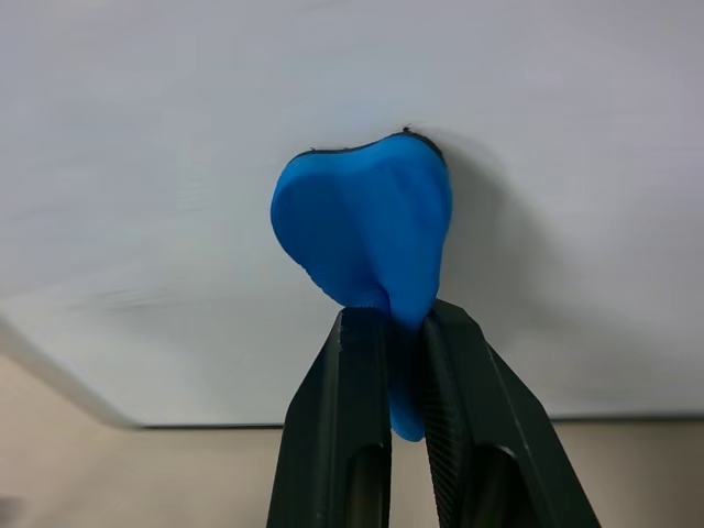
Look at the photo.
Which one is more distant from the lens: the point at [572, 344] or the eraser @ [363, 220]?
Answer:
the point at [572, 344]
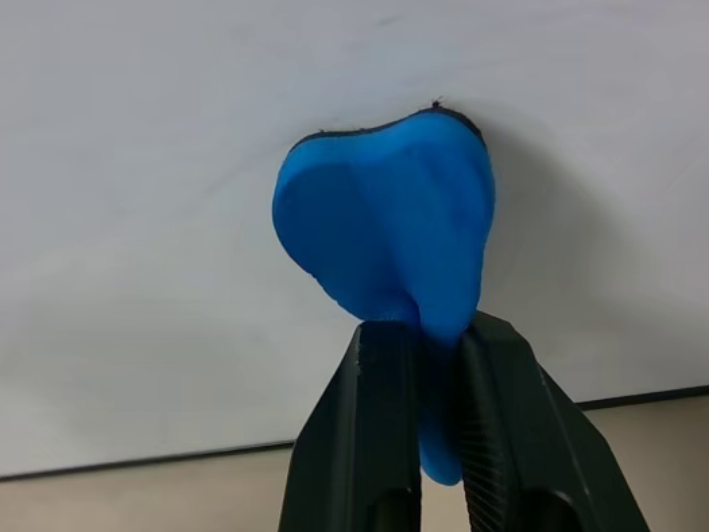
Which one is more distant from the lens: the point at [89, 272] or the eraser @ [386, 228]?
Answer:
the point at [89, 272]
